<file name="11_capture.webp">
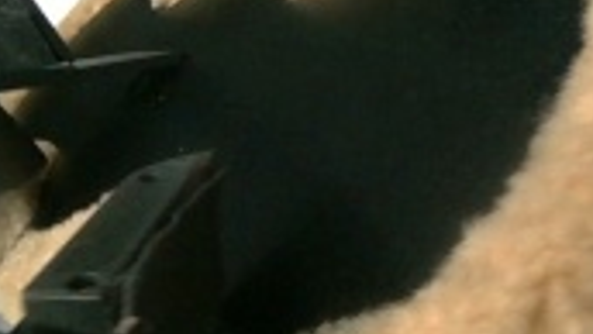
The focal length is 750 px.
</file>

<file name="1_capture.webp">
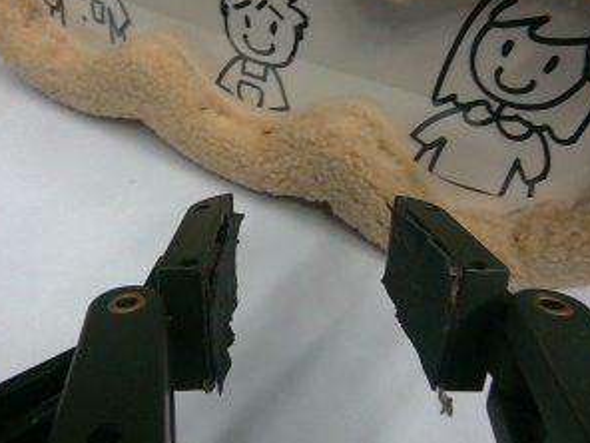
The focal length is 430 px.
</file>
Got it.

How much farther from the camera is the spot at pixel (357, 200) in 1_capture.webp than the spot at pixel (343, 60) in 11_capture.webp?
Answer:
32 millimetres
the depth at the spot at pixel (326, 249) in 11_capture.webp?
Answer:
109 millimetres
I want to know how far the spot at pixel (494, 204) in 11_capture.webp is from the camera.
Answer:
92 millimetres
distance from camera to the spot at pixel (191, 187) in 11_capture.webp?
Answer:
90 millimetres
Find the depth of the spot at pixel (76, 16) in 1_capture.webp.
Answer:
187 millimetres
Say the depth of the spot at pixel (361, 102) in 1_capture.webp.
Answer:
158 millimetres
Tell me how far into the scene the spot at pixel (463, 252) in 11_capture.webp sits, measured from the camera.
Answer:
92 millimetres
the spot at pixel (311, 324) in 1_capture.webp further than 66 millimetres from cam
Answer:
yes
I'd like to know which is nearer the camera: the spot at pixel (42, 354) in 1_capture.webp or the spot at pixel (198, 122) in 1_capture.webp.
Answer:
the spot at pixel (42, 354) in 1_capture.webp
